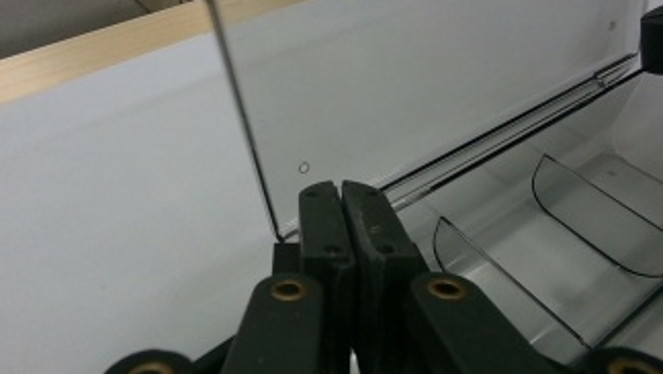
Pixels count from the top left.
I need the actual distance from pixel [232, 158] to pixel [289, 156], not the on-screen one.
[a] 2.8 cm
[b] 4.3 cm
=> a
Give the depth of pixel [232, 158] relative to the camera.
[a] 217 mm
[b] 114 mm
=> a
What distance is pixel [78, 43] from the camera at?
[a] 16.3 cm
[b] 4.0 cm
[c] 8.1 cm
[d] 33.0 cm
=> d
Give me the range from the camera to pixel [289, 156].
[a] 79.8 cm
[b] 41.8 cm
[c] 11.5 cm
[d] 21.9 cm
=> d
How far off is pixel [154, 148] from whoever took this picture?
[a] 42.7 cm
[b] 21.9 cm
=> b
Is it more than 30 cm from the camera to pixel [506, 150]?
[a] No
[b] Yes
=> a
